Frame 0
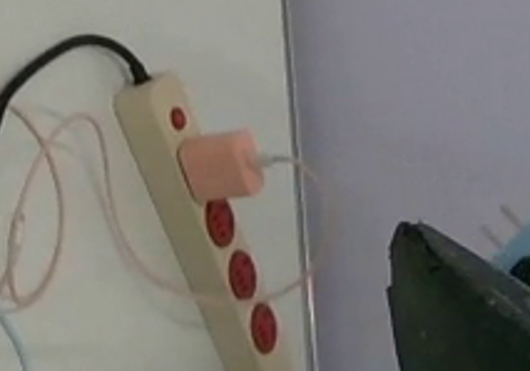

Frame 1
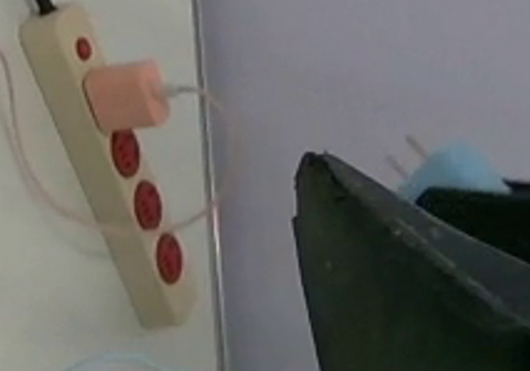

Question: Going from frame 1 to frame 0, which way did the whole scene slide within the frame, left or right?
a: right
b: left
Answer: a

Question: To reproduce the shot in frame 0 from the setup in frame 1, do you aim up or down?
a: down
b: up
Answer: b

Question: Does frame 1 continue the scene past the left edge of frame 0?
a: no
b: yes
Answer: a

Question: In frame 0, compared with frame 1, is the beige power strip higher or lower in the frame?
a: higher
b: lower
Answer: b

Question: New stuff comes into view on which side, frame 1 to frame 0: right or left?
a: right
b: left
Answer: b

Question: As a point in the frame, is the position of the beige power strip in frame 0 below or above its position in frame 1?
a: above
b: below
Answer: b

